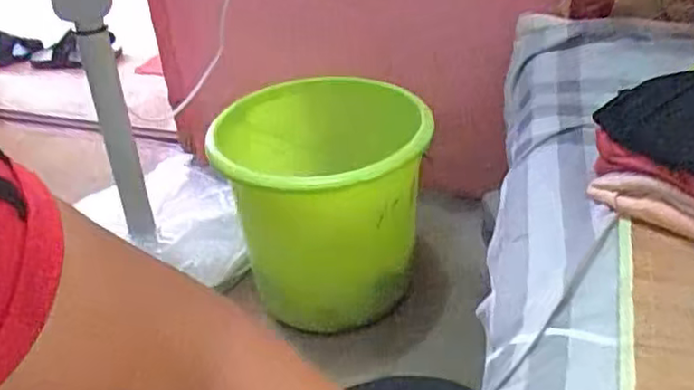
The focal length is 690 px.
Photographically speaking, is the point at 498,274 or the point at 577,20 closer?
the point at 498,274

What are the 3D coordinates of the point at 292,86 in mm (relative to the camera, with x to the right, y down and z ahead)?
(-90, -183, 1148)

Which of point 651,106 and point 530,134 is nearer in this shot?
point 651,106

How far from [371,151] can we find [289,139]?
147mm

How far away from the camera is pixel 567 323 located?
62.6 cm

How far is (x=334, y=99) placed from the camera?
1129 millimetres

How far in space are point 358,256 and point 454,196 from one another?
1.004 ft

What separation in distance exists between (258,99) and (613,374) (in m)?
0.75

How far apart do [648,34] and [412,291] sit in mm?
594

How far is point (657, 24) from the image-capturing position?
3.455ft

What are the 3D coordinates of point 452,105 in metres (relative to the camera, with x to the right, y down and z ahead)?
(0.246, -0.208, 1.570)

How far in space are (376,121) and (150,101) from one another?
1094mm

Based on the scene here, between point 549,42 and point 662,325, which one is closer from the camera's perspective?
point 662,325

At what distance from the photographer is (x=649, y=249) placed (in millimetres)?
705

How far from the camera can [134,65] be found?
1956 millimetres

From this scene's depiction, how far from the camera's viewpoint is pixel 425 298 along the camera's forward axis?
4.035 ft

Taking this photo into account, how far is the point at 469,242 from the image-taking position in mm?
1248

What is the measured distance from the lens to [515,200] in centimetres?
82.0

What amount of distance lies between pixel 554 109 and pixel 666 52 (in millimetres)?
224

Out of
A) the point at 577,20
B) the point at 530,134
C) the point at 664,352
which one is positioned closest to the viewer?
the point at 664,352

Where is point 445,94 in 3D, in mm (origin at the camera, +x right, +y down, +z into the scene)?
(228, -232, 1560)

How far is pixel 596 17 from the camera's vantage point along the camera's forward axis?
1083 millimetres

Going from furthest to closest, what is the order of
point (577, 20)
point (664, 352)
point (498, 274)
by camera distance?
point (577, 20) > point (498, 274) > point (664, 352)
